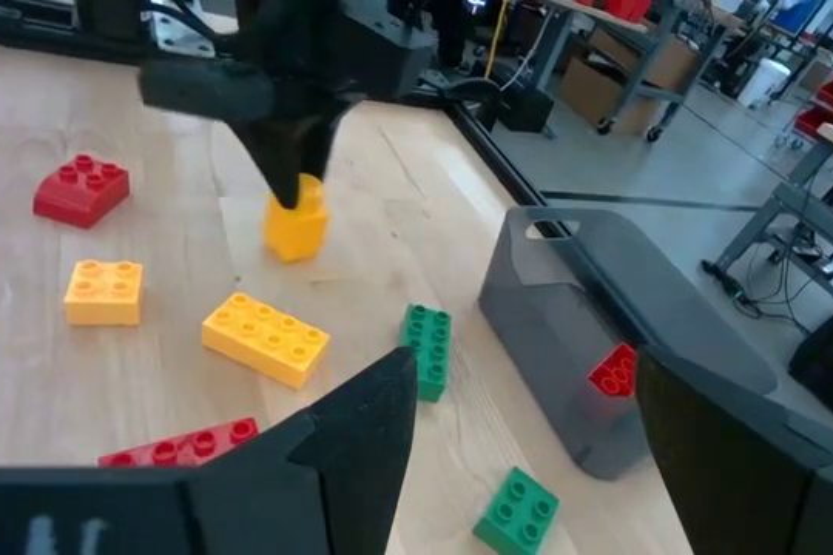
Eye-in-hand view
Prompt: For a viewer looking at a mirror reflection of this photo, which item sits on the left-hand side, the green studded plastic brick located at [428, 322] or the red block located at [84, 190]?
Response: the green studded plastic brick

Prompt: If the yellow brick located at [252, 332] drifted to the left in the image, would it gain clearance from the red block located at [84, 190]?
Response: no

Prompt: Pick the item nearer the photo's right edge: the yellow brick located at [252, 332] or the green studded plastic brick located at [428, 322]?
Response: the green studded plastic brick

